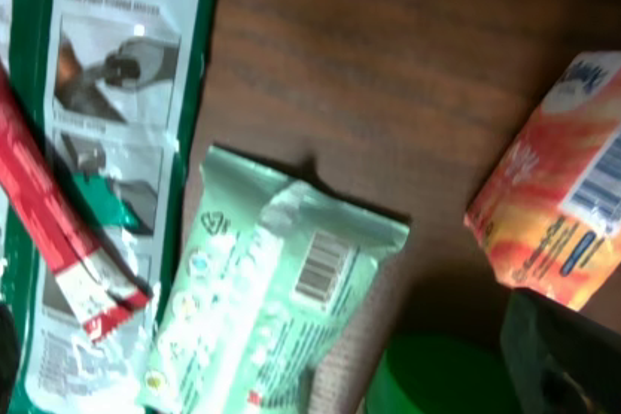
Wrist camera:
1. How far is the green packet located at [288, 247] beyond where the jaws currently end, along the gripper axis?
8.1 cm
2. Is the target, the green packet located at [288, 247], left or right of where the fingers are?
right
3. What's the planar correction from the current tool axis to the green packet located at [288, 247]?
right by 1.5 cm, down by 3.4 cm
